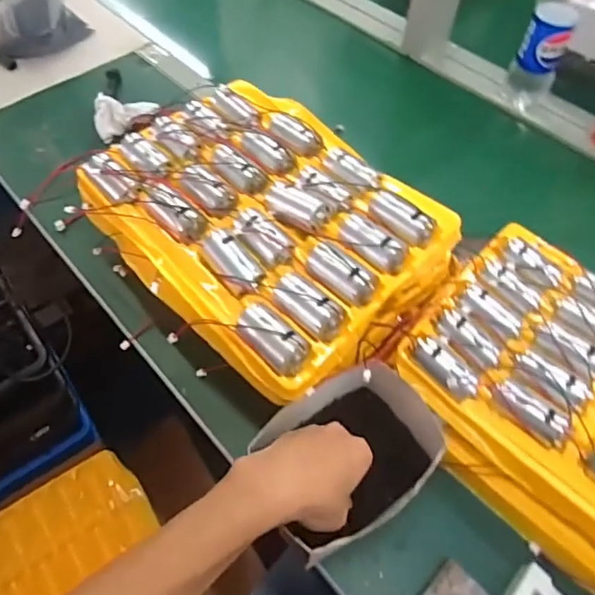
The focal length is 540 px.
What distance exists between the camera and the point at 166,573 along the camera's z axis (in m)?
0.35

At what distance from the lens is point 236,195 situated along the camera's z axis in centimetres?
52.9

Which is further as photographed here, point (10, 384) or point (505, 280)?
point (10, 384)

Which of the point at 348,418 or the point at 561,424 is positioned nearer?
the point at 561,424

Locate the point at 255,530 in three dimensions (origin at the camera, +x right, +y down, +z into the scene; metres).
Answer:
(-0.028, 0.149, 0.373)

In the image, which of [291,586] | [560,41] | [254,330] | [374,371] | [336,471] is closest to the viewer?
[336,471]

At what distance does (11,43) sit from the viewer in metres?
0.80

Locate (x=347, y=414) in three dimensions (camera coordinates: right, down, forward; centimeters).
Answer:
(4.7, 10.8, 53.4)

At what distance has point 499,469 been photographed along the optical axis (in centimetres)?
50.2

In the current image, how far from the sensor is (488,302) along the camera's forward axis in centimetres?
54.3

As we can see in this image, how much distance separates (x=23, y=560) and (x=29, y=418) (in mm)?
213

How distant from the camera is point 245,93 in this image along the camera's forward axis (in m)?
0.61

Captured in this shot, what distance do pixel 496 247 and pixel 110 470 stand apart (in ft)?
2.34

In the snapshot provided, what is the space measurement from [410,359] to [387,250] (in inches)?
4.33

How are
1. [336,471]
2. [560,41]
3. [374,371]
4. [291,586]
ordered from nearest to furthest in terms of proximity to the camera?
[336,471], [374,371], [291,586], [560,41]

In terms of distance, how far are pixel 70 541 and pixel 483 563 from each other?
26.40 inches

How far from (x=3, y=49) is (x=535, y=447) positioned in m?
0.91

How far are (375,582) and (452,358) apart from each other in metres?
0.20

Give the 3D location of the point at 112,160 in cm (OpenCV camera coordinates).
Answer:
(-19.4, -14.5, 54.2)

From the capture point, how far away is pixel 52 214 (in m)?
0.64

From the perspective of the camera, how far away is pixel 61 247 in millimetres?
641

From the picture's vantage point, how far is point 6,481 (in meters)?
0.89

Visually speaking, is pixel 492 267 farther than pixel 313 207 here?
Yes
